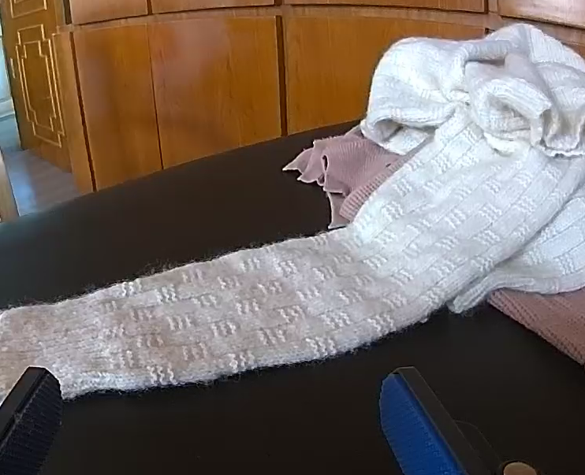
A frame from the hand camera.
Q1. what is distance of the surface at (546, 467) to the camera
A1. 17.5 centimetres

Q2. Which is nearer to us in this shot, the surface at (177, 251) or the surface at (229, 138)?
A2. The surface at (177, 251)

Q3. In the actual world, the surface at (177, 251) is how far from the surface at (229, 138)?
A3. 67.0 centimetres

